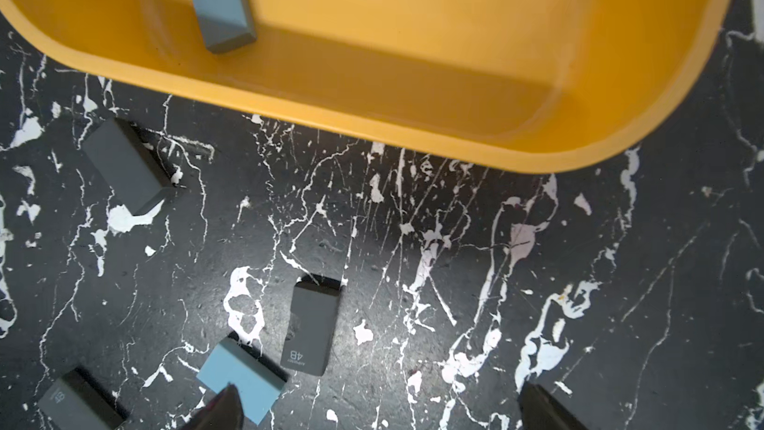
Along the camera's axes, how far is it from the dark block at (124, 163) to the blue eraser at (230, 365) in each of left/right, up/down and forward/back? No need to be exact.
Right by 5 centimetres, down by 10 centimetres and forward by 1 centimetre
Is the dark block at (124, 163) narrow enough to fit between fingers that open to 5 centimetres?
Yes
